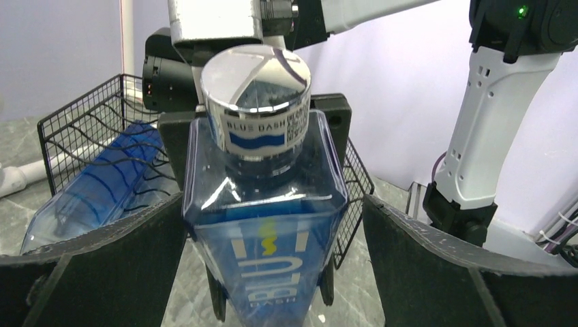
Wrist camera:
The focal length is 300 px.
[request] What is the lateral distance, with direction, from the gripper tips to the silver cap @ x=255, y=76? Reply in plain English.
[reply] Compared with the fingertips, the silver cap @ x=255, y=76 sits off to the side by 0.4 centimeters left.
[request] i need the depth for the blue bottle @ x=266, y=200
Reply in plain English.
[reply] From where the picture was taken, the blue bottle @ x=266, y=200 is about 9.9 centimeters away.
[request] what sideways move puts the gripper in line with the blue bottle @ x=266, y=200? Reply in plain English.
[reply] The off-center distance of the blue bottle @ x=266, y=200 from the gripper centerline is 0.1 centimeters left.
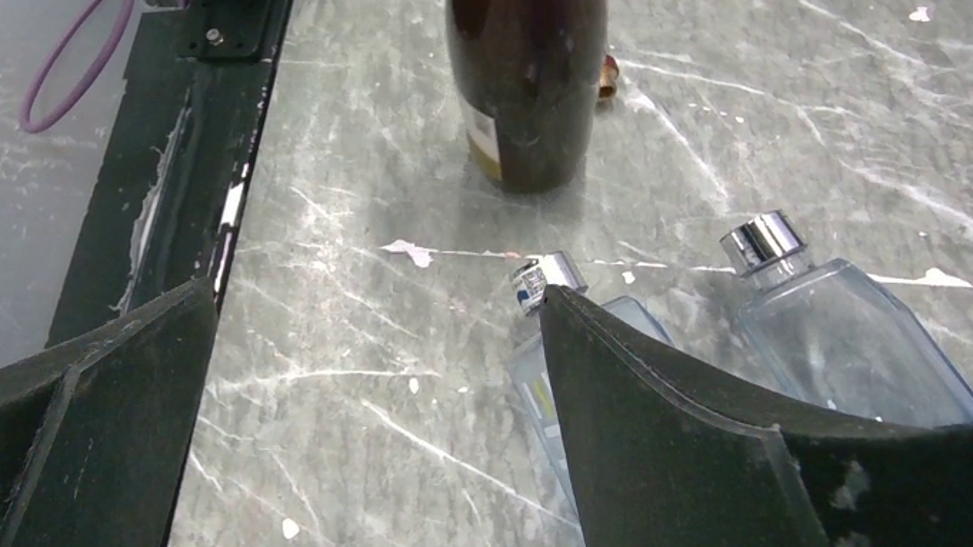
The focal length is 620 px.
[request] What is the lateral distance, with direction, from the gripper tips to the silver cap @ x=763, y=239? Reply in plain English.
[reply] Compared with the fingertips, the silver cap @ x=763, y=239 sits off to the side by 18.1 centimeters right.
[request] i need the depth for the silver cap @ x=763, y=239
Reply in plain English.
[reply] From where the picture was taken, the silver cap @ x=763, y=239 is about 29.7 centimeters away.
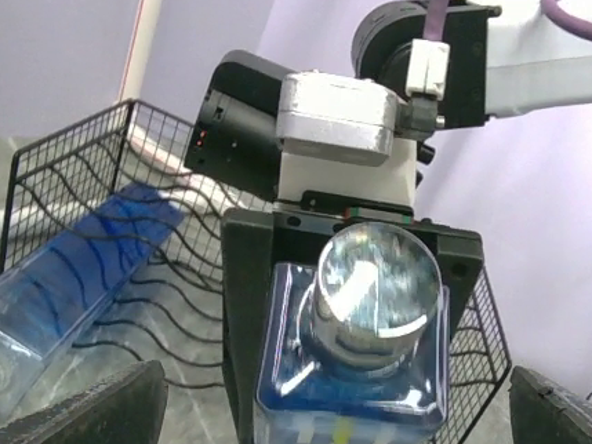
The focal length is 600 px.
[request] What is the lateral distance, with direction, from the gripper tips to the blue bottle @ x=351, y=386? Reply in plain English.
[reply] Compared with the fingertips, the blue bottle @ x=351, y=386 sits off to the side by 0.3 centimeters right.
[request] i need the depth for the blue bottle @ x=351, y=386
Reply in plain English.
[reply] From where the picture was taken, the blue bottle @ x=351, y=386 is about 18.6 centimeters away.
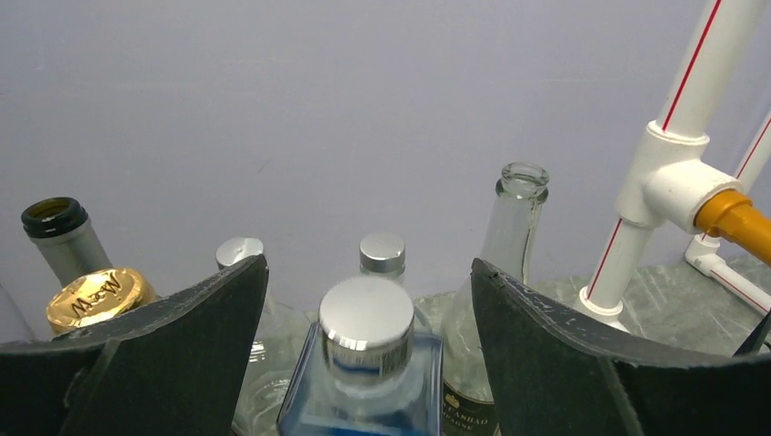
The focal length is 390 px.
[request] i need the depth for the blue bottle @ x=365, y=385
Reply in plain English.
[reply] From where the picture was taken, the blue bottle @ x=365, y=385 is about 13.9 centimeters away.
